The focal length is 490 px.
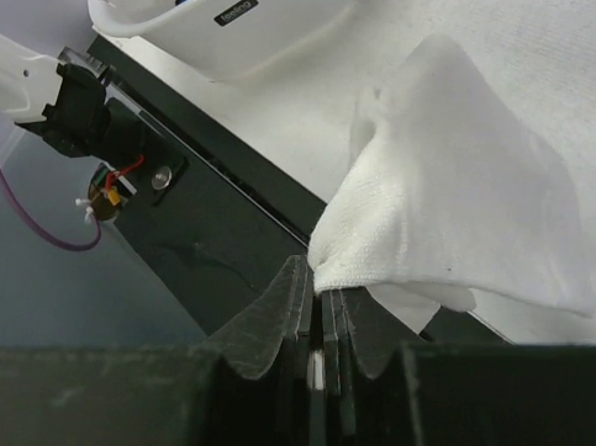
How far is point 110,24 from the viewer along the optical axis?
0.474m

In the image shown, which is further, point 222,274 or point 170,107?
point 170,107

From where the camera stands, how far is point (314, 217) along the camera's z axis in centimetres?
47.5

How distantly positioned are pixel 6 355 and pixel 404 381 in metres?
0.029

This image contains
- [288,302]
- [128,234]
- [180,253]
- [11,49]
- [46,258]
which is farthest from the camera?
[46,258]

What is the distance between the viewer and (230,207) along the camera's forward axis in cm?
53.3

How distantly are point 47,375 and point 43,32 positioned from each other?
34.46 inches

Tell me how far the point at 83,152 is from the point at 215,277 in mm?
215

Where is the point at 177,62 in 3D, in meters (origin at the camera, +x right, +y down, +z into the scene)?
(-0.161, -0.215, 0.644)

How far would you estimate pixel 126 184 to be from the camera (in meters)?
0.617

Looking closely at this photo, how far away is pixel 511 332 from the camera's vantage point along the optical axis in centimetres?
35.9

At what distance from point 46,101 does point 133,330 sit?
0.260 m

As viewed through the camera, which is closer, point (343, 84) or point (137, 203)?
point (343, 84)

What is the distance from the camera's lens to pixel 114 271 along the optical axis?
0.597 meters

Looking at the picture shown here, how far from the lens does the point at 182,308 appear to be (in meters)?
0.529

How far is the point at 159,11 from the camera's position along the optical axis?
0.611 meters

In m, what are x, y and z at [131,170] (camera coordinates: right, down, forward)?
(-0.210, -0.067, 0.619)

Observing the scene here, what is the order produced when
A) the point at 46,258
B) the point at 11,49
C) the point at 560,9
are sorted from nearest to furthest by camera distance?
the point at 560,9
the point at 11,49
the point at 46,258

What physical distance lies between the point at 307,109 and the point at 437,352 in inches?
19.53

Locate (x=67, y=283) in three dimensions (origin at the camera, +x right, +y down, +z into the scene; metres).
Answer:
(-0.295, 0.078, 0.637)

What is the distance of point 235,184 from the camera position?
0.540 meters

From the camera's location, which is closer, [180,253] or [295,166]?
[295,166]
